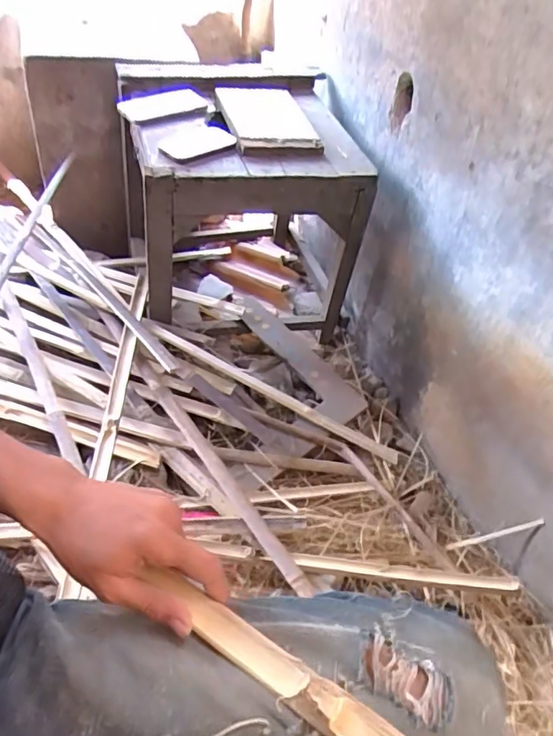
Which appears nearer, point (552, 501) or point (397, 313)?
point (552, 501)

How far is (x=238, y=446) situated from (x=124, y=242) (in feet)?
2.39

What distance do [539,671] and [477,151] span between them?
77.4 cm

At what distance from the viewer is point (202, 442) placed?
0.95 m

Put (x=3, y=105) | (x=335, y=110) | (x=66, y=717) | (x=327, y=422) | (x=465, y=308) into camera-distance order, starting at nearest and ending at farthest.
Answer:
(x=66, y=717) < (x=465, y=308) < (x=327, y=422) < (x=335, y=110) < (x=3, y=105)

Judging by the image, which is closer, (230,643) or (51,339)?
(230,643)

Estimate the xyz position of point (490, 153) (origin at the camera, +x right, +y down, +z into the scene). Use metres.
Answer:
(0.323, -0.324, 0.839)

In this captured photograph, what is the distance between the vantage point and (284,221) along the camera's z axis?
1.53 m

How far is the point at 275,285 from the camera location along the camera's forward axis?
4.689 ft

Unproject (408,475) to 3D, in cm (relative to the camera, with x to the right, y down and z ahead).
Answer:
(24.9, 20.4, 104.6)

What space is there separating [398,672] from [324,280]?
112.6 centimetres

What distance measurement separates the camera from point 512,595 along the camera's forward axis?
88.5 centimetres

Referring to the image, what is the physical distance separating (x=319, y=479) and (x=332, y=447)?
0.07m

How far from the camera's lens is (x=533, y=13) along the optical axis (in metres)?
0.74

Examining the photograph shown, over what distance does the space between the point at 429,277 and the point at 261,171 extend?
364 mm

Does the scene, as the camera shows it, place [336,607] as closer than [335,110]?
Yes

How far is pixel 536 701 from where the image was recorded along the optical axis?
2.415 feet

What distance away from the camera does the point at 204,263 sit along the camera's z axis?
58.52 inches

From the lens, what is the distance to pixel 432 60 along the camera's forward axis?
0.82 metres

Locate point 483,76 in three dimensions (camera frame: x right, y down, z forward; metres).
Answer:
(0.296, -0.416, 0.791)

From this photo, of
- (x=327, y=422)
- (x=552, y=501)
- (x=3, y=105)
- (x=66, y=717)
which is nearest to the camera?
(x=66, y=717)

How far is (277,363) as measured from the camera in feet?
4.14

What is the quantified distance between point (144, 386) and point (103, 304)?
0.661 ft
